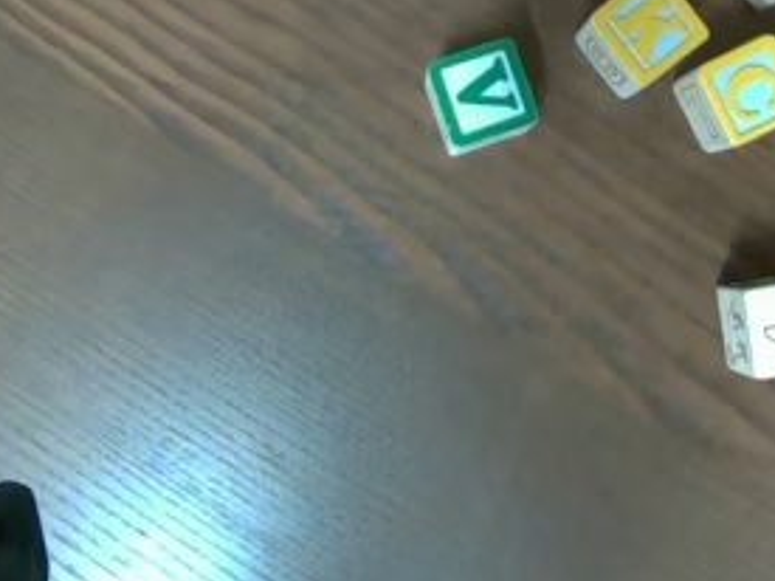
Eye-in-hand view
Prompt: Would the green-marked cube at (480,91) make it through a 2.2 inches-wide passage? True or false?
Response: true

